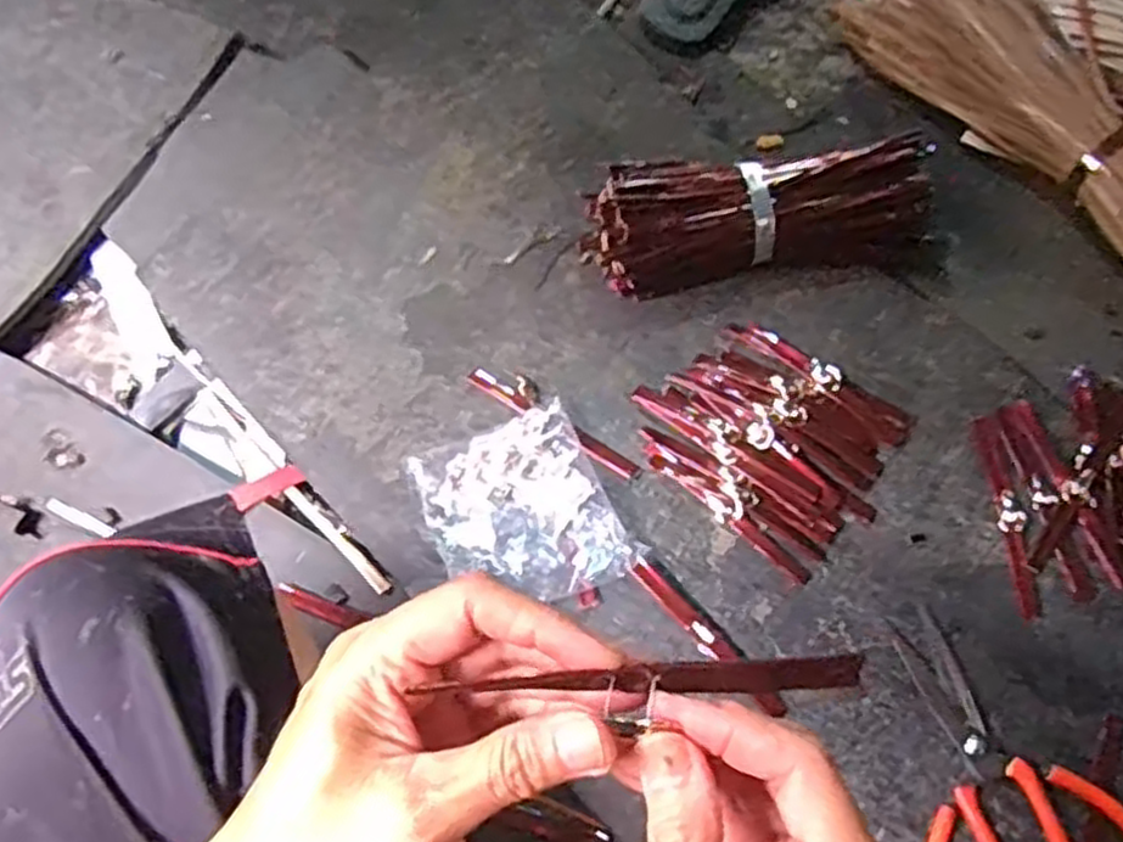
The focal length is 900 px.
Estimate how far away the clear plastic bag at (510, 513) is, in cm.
61.2
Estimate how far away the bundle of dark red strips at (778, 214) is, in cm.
67.0
